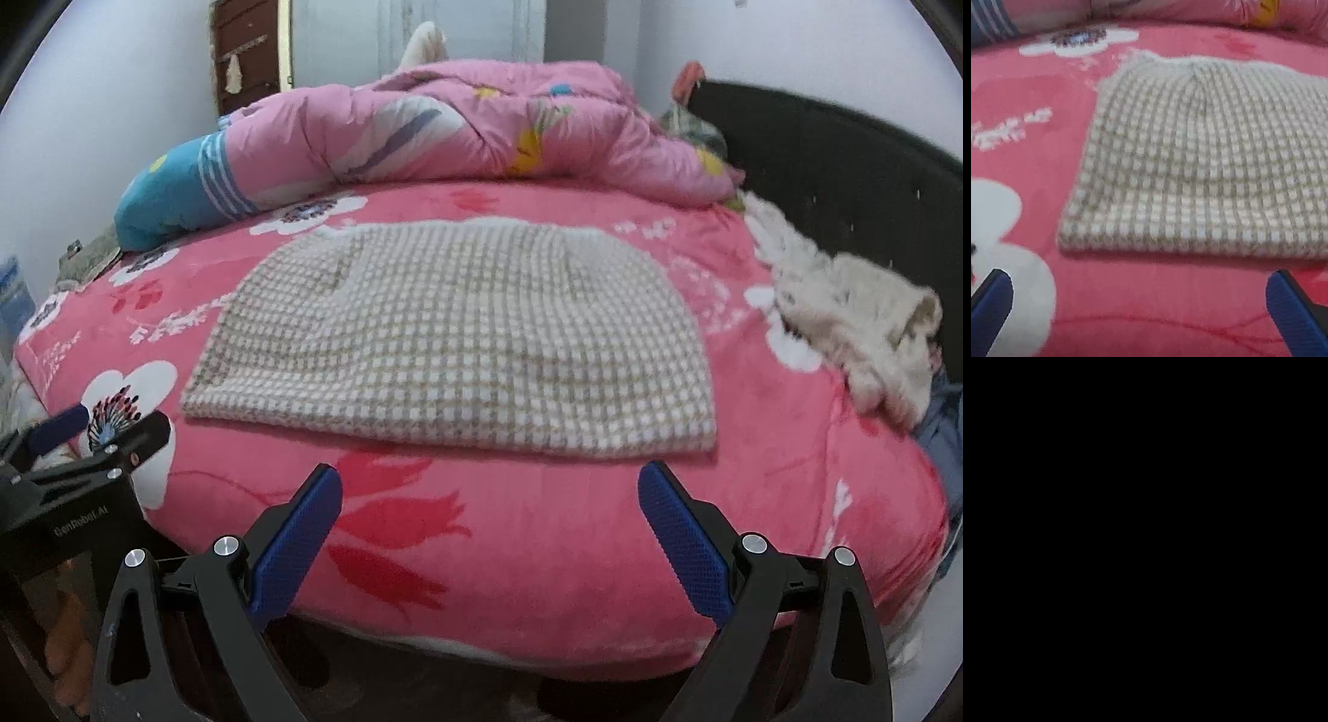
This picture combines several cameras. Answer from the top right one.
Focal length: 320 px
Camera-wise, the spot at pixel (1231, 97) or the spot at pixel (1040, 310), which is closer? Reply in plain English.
The spot at pixel (1040, 310) is nearer.
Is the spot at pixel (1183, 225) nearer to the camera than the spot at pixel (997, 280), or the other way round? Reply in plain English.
The spot at pixel (997, 280) is closest.
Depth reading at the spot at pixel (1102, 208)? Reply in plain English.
It's about 250 mm away.
